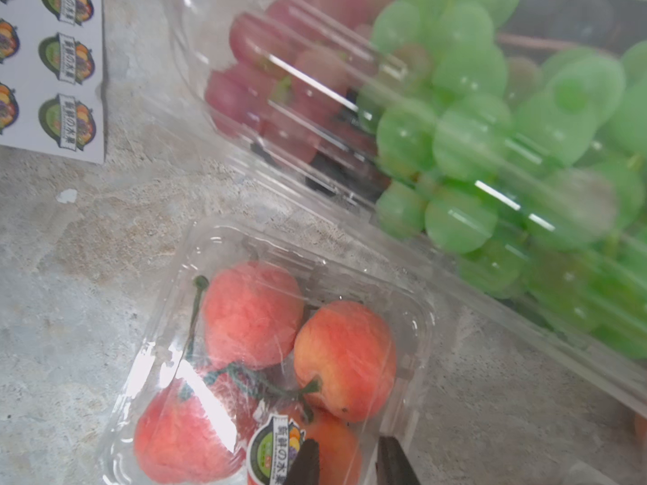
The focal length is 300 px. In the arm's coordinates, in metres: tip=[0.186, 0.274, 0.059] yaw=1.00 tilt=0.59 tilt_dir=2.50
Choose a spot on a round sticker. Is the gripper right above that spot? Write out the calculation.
Round sticker: at (275, 448)
Spot straight below the gripper: (346, 425)
Offset right in the picture ≈ -0.026 m
Offset up in the picture ≈ -0.005 m
Picture right, in the arm's axes = (cos(yaw), sin(yaw)) = (cos(1.00), sin(1.00)) = (0.540, 0.841)
Picture up, in the arm's axes = (-sin(yaw), cos(yaw)) = (-0.841, 0.540)
Move = offset right × picture right + offset up × picture up = -0.026 × (0.540, 0.841) + (-0.005) × (-0.841, 0.540) = (-0.010, -0.025) m
Target = tip + move = (0.186, 0.274) + (-0.010, -0.025) = (0.176, 0.249) m
Length of the move = √((-0.010)² + (-0.025)²) = 0.027 m
Lined up (within 0.02 m)? 0.027 ≥ 0.02, so no
